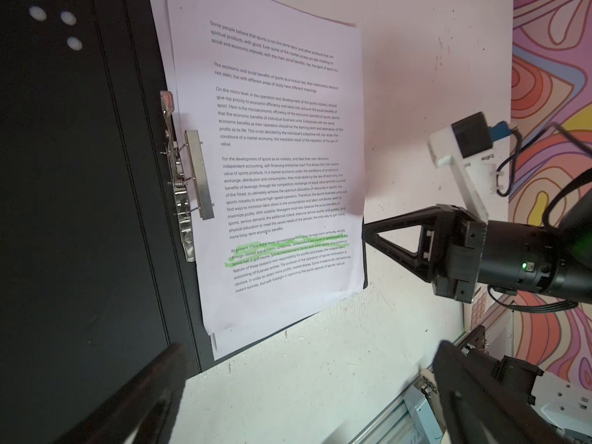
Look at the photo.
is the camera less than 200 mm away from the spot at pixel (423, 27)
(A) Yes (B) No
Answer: (B)
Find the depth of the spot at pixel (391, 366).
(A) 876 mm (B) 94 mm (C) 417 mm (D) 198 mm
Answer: (C)
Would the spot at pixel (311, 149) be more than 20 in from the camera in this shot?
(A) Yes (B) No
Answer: (B)
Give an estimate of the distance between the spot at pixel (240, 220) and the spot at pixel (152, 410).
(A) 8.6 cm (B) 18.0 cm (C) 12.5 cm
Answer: (B)
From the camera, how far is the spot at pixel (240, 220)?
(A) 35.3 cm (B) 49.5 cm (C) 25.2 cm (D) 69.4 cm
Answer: (C)
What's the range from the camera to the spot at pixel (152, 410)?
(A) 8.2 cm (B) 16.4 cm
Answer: (A)
